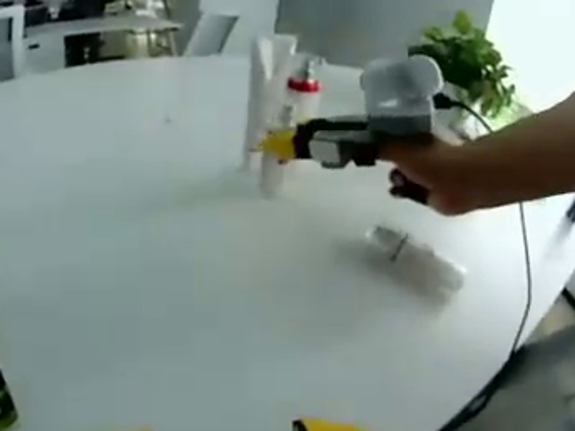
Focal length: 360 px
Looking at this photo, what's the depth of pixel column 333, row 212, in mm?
429 mm from the camera.
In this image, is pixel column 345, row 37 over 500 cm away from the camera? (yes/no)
No.
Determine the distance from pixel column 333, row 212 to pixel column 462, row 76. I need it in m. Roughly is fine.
The distance is about 0.85 m.
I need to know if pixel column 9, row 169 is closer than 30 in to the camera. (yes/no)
Yes.
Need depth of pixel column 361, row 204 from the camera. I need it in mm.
It's roughly 463 mm from the lens.
